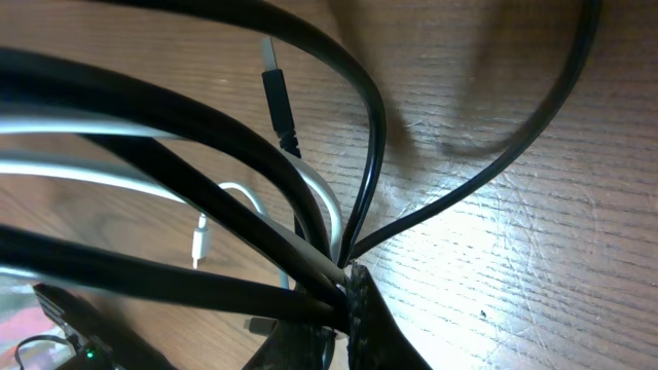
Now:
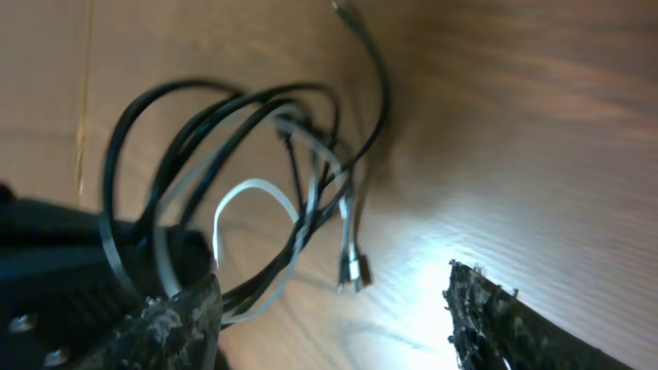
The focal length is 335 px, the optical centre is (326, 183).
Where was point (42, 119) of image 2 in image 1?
out of view
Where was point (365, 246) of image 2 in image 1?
hidden
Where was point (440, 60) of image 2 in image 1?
out of view
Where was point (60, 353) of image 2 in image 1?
moved
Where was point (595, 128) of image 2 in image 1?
out of view
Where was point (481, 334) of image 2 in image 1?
on the gripper
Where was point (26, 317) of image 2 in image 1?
moved
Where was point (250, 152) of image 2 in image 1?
hidden
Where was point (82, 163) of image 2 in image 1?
out of view
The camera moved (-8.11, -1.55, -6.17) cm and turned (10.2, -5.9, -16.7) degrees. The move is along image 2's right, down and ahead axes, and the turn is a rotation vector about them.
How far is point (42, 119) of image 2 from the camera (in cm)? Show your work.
Match in image 1: out of view, so can't triangulate
Depth ≈ 72.4 cm
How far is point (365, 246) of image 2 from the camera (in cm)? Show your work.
Match in image 1: hidden, so can't triangulate
Depth ≈ 28.2 cm
